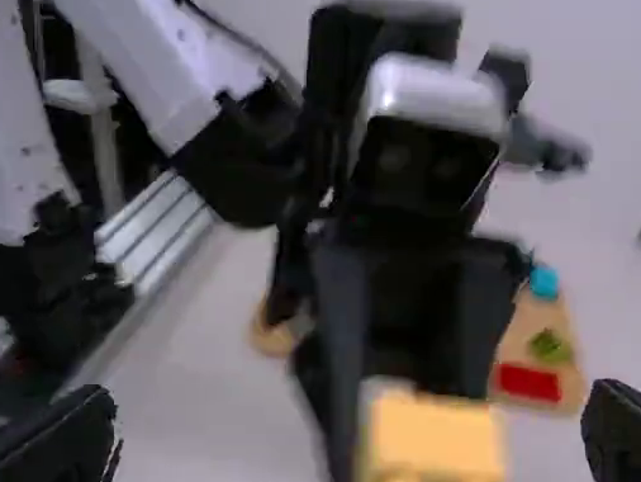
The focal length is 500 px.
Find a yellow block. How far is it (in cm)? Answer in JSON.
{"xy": [433, 457], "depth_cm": 11.5}
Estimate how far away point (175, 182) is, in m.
0.787
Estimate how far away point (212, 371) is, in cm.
53.1
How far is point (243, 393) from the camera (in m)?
0.510
